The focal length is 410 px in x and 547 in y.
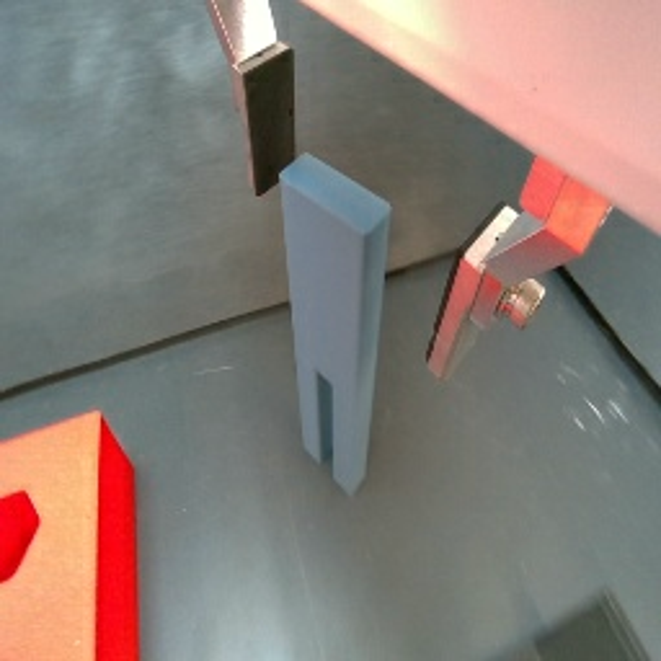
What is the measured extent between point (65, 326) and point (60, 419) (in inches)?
1.89

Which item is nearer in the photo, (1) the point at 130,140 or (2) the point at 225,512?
(2) the point at 225,512

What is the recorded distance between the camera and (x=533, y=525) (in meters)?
0.231

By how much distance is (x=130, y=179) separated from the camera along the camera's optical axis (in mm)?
279

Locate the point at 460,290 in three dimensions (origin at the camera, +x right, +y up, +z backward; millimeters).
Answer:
(39, 9, -115)

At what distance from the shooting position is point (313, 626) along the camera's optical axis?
208 millimetres

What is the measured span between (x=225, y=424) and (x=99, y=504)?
0.088m

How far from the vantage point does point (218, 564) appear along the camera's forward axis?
0.735ft

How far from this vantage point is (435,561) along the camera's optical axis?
22.3 cm

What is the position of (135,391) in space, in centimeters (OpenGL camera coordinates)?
(-13.1, -3.0, -28.2)

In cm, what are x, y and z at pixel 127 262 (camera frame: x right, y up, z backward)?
(-13.8, 3.8, -28.4)

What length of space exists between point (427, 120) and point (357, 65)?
0.064 metres

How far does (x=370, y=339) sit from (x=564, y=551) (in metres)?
0.157

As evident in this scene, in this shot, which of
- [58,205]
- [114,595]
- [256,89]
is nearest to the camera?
[256,89]

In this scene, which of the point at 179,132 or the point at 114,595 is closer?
the point at 114,595

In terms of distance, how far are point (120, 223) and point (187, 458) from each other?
13.2 centimetres

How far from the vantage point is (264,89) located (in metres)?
0.128

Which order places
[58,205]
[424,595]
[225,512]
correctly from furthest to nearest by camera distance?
1. [58,205]
2. [225,512]
3. [424,595]

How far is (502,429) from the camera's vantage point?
26.2cm

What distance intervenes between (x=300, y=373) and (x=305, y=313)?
39 mm

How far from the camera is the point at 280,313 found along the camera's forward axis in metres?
0.315

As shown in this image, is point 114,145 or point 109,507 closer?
point 109,507

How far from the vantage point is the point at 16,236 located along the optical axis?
0.268 metres
